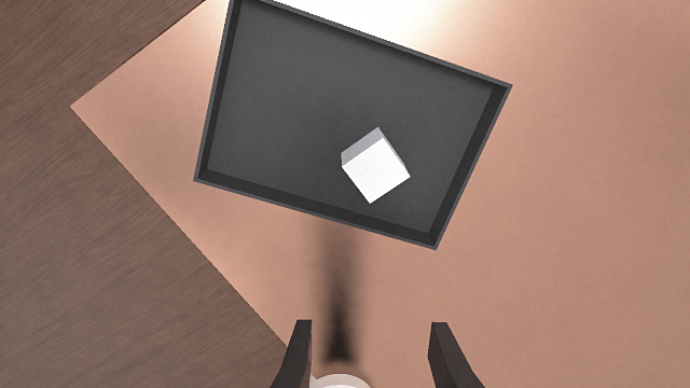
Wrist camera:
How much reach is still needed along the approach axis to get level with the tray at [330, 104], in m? About 0.29 metres
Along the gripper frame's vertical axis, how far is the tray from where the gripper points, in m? Up by 0.02 metres
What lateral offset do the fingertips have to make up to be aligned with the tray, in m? Left by 0.02 metres
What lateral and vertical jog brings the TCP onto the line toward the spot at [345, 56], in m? Left by 0.01 metres, up by 0.06 metres
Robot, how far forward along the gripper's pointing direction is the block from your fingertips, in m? About 0.25 metres
